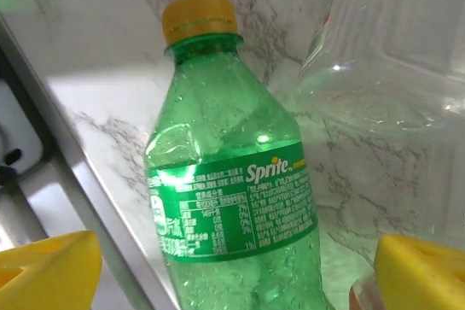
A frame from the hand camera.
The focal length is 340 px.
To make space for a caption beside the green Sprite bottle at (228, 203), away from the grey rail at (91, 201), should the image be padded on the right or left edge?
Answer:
Right
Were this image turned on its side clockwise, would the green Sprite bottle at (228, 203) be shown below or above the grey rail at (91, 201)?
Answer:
Below
